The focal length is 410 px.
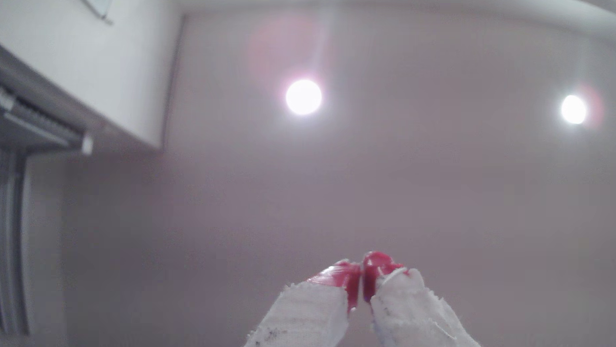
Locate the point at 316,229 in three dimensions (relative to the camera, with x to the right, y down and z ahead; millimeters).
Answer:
(8, 56, 411)

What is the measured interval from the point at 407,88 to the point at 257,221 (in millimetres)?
212

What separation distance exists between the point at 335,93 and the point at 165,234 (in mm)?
240

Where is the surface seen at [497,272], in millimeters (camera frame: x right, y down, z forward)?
(202, 106, 389)

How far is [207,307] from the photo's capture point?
1.340ft

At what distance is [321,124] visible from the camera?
0.426 m

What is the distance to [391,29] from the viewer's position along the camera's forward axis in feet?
1.430

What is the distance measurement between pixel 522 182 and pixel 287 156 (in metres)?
0.258

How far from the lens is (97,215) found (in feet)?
1.423

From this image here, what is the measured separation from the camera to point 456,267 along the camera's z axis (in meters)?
0.394

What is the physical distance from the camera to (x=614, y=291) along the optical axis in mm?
366

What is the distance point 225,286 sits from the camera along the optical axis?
41.0cm

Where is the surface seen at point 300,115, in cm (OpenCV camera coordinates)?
(-0.8, -6.1, 42.9)

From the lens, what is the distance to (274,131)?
42.9cm

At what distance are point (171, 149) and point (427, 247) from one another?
29.5 centimetres

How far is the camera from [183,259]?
418mm

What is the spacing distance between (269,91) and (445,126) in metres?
0.193

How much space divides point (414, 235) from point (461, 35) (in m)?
0.238
